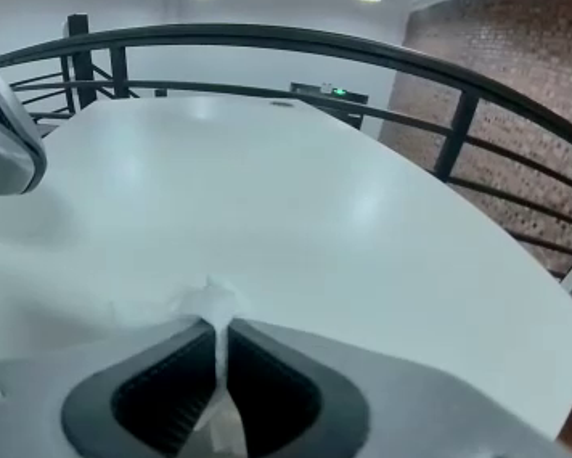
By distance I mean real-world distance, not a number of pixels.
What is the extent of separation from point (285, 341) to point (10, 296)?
0.543 ft

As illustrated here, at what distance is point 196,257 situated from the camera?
0.520 ft

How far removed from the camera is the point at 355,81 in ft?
15.52

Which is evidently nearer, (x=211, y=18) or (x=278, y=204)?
(x=278, y=204)

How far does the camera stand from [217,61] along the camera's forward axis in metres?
4.43

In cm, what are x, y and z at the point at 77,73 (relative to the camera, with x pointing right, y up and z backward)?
(-191.6, 148.6, -146.7)

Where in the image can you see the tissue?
[212, 304]

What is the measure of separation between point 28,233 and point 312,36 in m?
0.90

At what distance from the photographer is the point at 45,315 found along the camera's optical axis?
93 millimetres

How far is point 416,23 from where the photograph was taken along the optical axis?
12.094ft

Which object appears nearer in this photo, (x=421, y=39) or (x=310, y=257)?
(x=310, y=257)

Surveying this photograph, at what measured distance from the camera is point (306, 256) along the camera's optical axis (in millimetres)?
184

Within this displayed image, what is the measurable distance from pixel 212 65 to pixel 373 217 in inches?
227.26

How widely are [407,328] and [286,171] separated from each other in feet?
0.68

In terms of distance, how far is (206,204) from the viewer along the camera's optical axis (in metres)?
0.21

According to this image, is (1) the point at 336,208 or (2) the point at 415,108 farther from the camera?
(2) the point at 415,108

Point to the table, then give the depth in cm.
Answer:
(236, 204), 21.7 cm

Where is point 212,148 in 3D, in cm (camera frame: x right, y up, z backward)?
(-9.8, 11.1, -31.2)

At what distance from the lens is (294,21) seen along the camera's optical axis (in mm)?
3999
